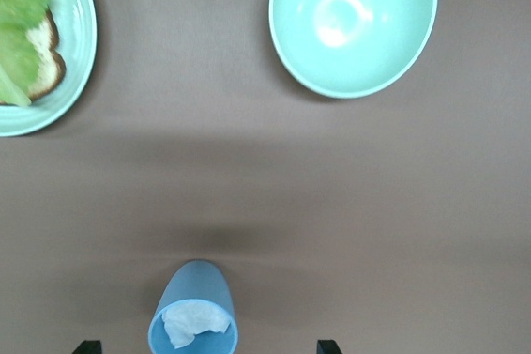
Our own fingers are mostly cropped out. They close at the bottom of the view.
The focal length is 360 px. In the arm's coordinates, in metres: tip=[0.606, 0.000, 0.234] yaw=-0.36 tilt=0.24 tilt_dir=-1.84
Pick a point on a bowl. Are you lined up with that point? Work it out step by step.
Bowl: at (348, 37)
Going straight down, the gripper lands at: (218, 197)
Error right in the image ~ 0.125 m
Error up in the image ~ 0.154 m
Image right, in the arm's axes = (cos(yaw), sin(yaw)) = (cos(-0.36), sin(-0.36)) = (0.936, -0.352)
Image up, in the arm's axes = (-sin(yaw), cos(yaw)) = (0.352, 0.936)
Move = error right * image right + error up * image up = 0.125 * (0.936, -0.352) + 0.154 * (0.352, 0.936) = (0.171, 0.100) m
Goal = tip + move = (0.606, 0.000) + (0.171, 0.100) = (0.777, 0.100) m
Length of the move = sqrt(0.171**2 + 0.100**2) = 0.198 m
Lined up (within 0.02 m)? 0.198 >= 0.02, so no
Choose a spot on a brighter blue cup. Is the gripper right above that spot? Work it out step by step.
Brighter blue cup: at (198, 281)
Going straight down, the gripper lands at: (218, 197)
Error right in the image ~ -0.021 m
Error up in the image ~ -0.067 m
Image right, in the arm's axes = (cos(yaw), sin(yaw)) = (cos(-0.36), sin(-0.36)) = (0.936, -0.352)
Image up, in the arm's axes = (-sin(yaw), cos(yaw)) = (0.352, 0.936)
Move = error right * image right + error up * image up = -0.021 * (0.936, -0.352) + (-0.067) * (0.352, 0.936) = (-0.043, -0.055) m
Goal = tip + move = (0.606, 0.000) + (-0.043, -0.055) = (0.563, -0.055) m
Length of the move = sqrt((-0.043)**2 + (-0.055)**2) = 0.070 m
Lined up (within 0.02 m)? 0.070 >= 0.02, so no
